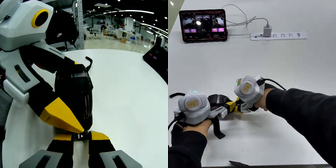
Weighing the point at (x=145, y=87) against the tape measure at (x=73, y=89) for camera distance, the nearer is the tape measure at (x=73, y=89).
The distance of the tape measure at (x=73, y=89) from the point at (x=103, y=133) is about 66mm.
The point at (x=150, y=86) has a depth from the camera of 196mm.
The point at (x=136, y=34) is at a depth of 3183mm.
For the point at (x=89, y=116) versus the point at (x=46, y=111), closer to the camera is the point at (x=46, y=111).
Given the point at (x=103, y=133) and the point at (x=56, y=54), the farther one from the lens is the point at (x=56, y=54).
